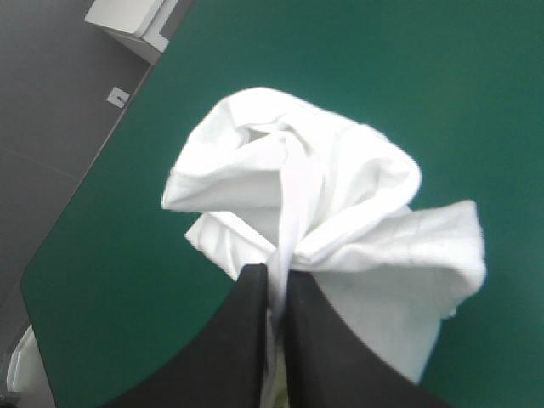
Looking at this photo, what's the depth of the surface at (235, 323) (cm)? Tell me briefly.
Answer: The z-distance from the camera to the surface at (235, 323) is 8.6cm.
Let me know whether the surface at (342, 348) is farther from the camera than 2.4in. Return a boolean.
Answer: true
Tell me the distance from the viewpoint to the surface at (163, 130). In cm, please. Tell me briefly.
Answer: The surface at (163, 130) appears at a camera distance of 67.9cm.
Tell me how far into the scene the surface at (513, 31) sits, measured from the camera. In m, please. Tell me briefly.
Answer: The surface at (513, 31) appears at a camera distance of 0.372m.
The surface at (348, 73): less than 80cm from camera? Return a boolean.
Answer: true
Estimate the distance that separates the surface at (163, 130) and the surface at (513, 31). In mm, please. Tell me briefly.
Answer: Straight-line distance, the surface at (163, 130) to the surface at (513, 31): 496mm.
